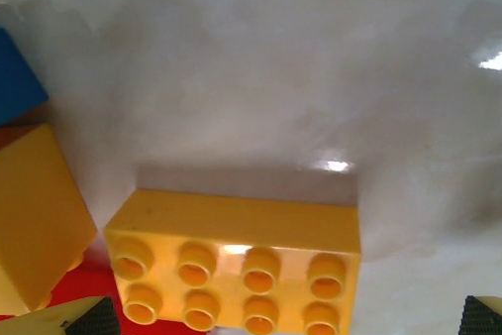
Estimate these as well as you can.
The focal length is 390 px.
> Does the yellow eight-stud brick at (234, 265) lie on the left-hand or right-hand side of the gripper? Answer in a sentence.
Measured against the claw, the yellow eight-stud brick at (234, 265) lies left.
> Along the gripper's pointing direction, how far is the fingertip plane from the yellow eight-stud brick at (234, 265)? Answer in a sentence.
Looking down the gripper's axis, the fingertips are behind the yellow eight-stud brick at (234, 265) by 0.8cm.
